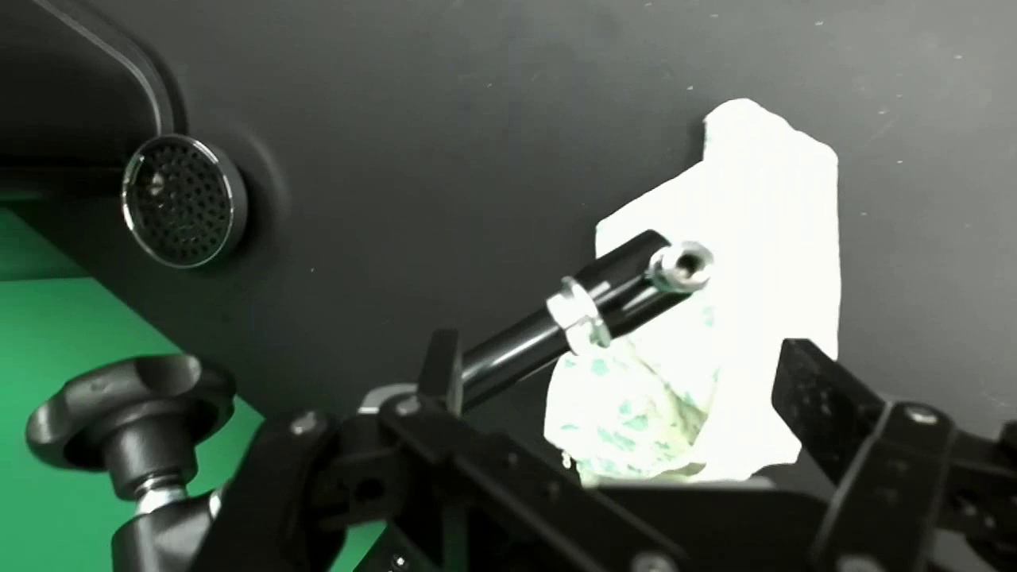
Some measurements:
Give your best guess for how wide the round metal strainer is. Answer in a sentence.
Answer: The round metal strainer measures 9.2 cm across.
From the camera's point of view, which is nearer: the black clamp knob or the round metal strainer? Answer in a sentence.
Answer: For the black clamp knob versus the round metal strainer, closer to the camera is the black clamp knob.
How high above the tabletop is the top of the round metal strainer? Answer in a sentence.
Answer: The top of the round metal strainer is 3.4 cm above the tabletop.
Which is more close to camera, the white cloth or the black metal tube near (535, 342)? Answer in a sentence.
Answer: Of the white cloth and the black metal tube near (535, 342), the lower depth value goes to the black metal tube.
